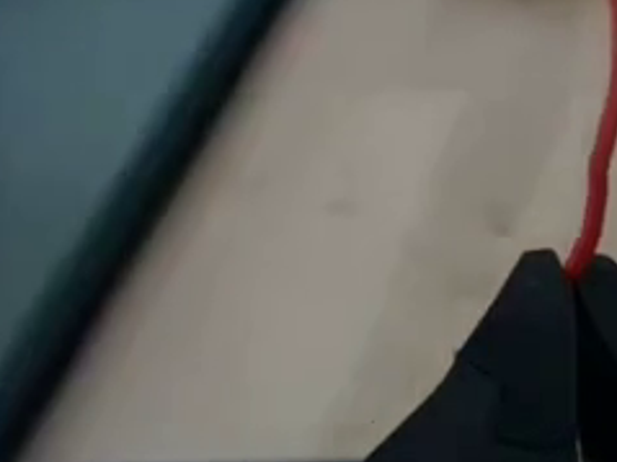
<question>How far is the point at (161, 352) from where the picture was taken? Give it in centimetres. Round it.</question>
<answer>36 cm.</answer>
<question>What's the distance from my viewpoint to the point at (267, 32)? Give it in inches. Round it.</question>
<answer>17 in.</answer>
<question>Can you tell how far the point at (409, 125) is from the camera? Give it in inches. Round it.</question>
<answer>14 in.</answer>
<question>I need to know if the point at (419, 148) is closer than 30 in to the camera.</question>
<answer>Yes.</answer>
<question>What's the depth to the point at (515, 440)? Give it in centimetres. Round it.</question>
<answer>6 cm.</answer>
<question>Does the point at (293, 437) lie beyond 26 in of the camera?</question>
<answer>No.</answer>
